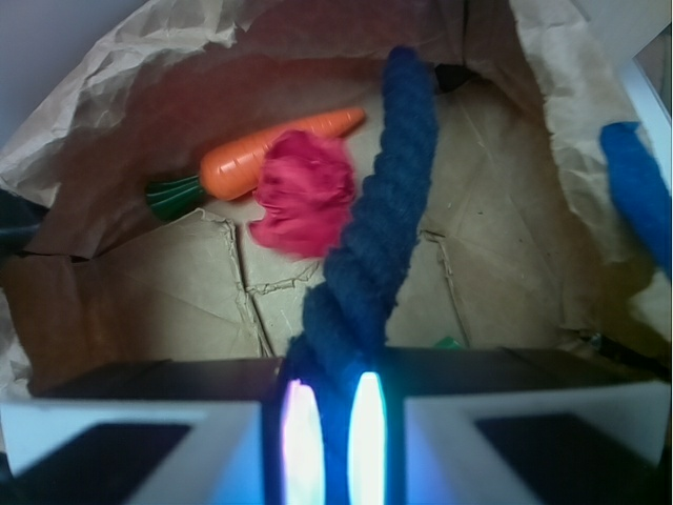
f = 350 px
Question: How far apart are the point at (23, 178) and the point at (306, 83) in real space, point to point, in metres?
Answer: 0.133

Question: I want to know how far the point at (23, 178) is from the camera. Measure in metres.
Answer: 0.105

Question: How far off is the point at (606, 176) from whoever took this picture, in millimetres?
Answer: 87

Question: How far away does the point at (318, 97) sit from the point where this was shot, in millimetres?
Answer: 188

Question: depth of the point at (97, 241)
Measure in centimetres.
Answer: 20.2

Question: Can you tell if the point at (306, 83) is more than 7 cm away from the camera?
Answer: yes

